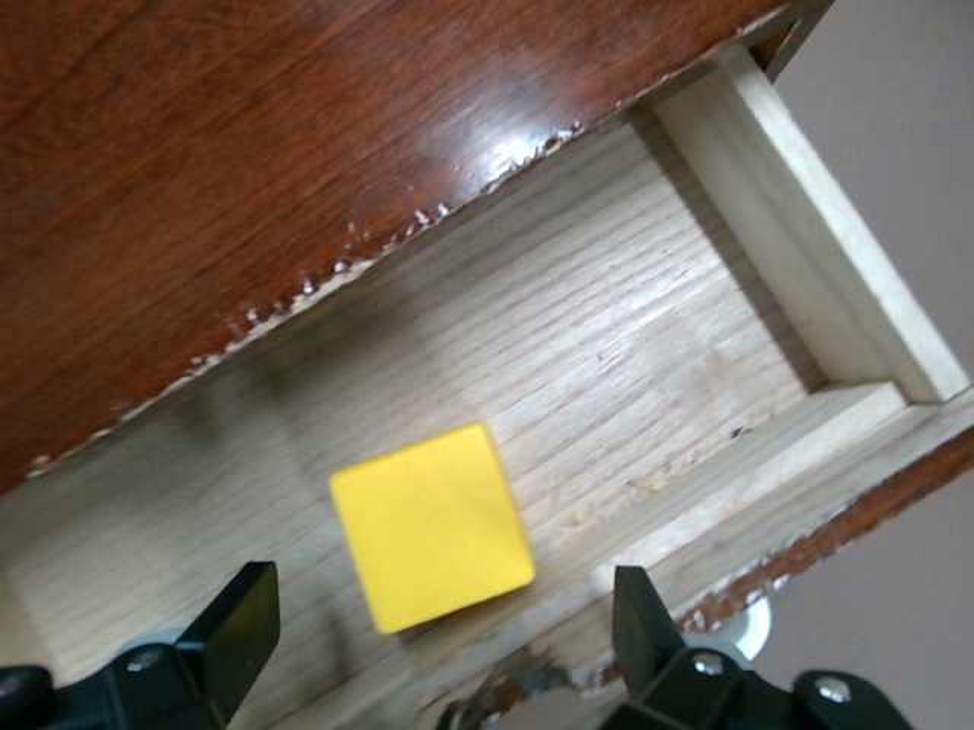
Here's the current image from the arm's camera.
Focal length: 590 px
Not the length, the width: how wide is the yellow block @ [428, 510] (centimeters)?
4.8 cm.
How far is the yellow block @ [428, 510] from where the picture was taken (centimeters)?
17.1 cm.
